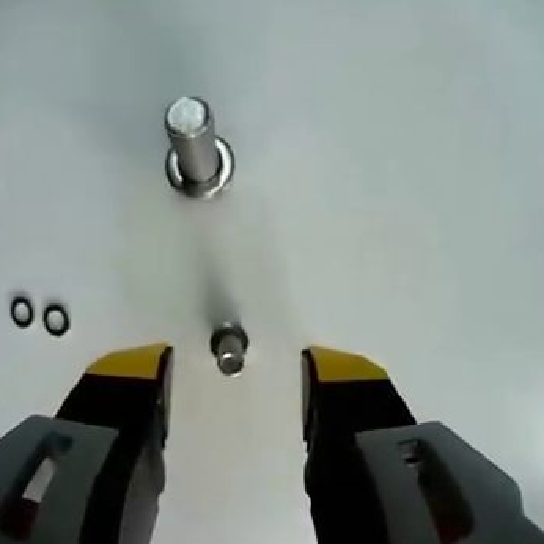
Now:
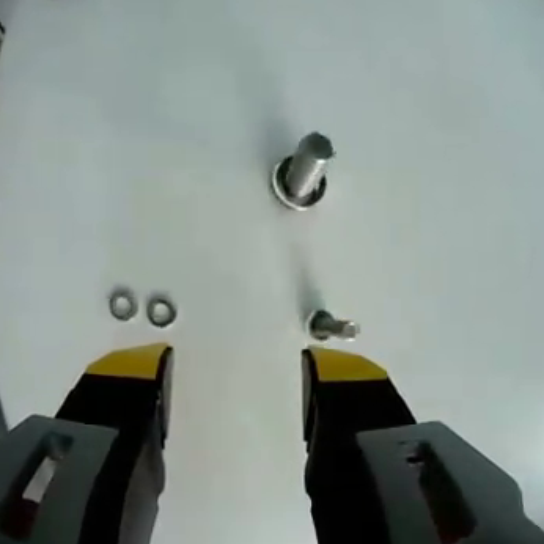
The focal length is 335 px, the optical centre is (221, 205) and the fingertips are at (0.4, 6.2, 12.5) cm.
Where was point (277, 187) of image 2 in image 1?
[175, 175]
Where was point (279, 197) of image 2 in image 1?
[177, 186]
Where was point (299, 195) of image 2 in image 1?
[202, 181]
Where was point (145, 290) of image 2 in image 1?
[44, 295]
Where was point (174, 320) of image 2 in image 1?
[70, 329]
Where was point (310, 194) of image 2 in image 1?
[217, 178]
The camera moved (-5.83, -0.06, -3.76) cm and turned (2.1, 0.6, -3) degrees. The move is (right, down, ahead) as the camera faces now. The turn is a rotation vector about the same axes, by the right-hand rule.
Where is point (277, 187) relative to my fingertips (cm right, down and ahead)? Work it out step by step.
Match in image 1: (175, 175)
Lens distortion: small
Without the rotation = (175, 175) rotated by (-2.1, -0.6, 3) degrees = (173, 185)
Parallax in x = 173 − 277 = -104 px
Pixels from centre = 173 − 221 = -48 px
Depth = (focal length × move right − pixels from centre × move ahead) / parallax = (335 × (-5.83) − (-48) × (-3.76)) / (-104) = (-1953.05 − 180.48) / (-104) = -2133.53 / (-104) = 20.5 cm
Right of the camera = (x − centre x) × depth / focal length = (277 − 221) × 20.5 / 335 = 3.4 cm
Down from the camera = (y − centre y) × depth / focal length = (187 − 205) × 20.5 / 335 = -1.1 cm
Offset = (right, down, depth) − fingertips = (3.4, -1.1, 20.5) − (0.4, 6.2, 12.5) = (3.0, -7.3, 8.0) cm
Between the fingers? no
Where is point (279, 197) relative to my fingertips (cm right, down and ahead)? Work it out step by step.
Match in image 1: (177, 186)
Lens distortion: small
Without the rotation = (177, 186) rotated by (-2.1, -0.6, 3) degrees = (174, 196)
Parallax in x = 174 − 279 = -105 px
Pixels from centre = 174 − 221 = -47 px
Depth = (focal length × move right − pixels from centre × move ahead) / parallax = (335 × (-5.83) − (-47) × (-3.76)) / (-105) = (-1953.05 − 176.72) / (-105) = -2129.77 / (-105) = 20.3 cm
Right of the camera = (x − centre x) × depth / focal length = (279 − 221) × 20.3 / 335 = 3.5 cm
Down from the camera = (y − centre y) × depth / focal length = (197 − 205) × 20.3 / 335 = -0.5 cm
Offset = (right, down, depth) − fingertips = (3.5, -0.5, 20.3) − (0.4, 6.2, 12.5) = (3.1, -6.7, 7.8) cm
Between the fingers? no
